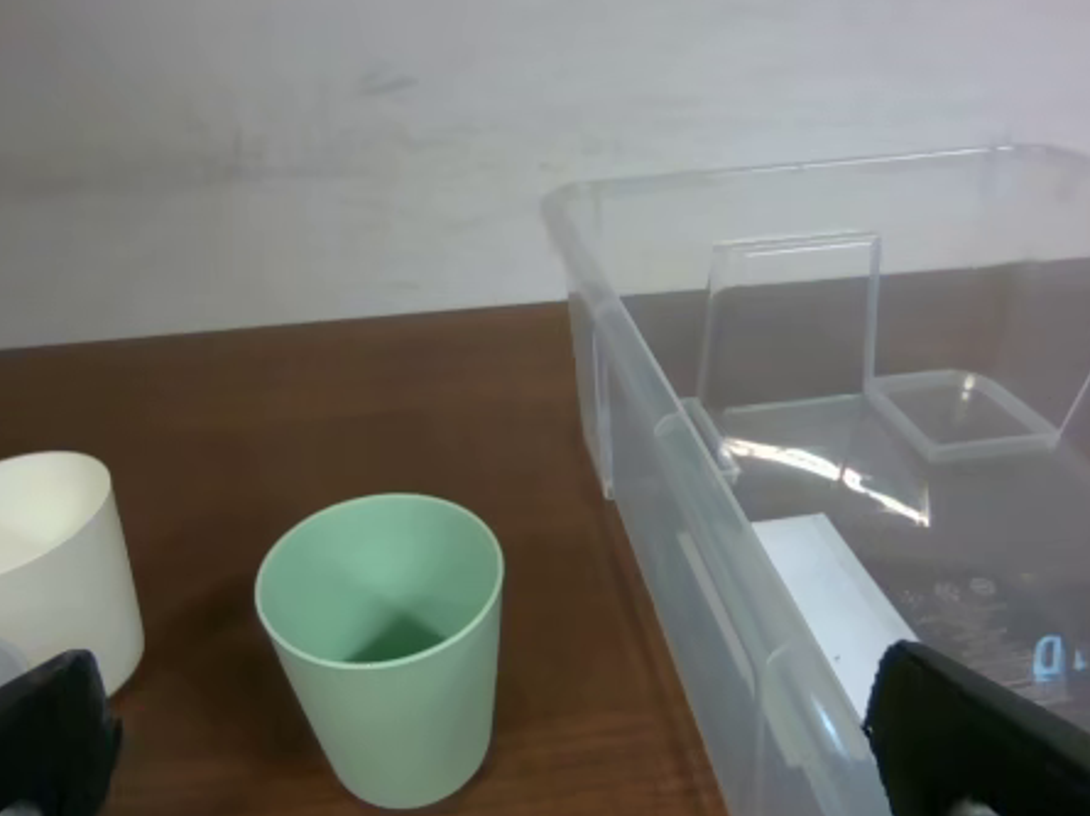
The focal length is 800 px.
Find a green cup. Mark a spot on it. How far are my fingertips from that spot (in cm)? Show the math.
Where the fingertips would meet: pixel (491, 690), depth ≈ 9.5 cm
Green cup: pixel (380, 579), depth ≈ 29.0 cm
Forward = object depth - fingertip depth = 29.0 - 9.5 = 19.5 cm
Right of the fingertips ≈ -4.2 cm
Down from the fingertips ≈ 2.8 cm
Distance = √(forward² + right² + down²) = √(19.5² + (-4.2)² + 2.8²) = 20.1 cm
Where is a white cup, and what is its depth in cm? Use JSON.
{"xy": [20, 518], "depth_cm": 32.3}
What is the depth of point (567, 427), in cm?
46.9
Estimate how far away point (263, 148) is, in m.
0.560
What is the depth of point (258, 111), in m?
0.548
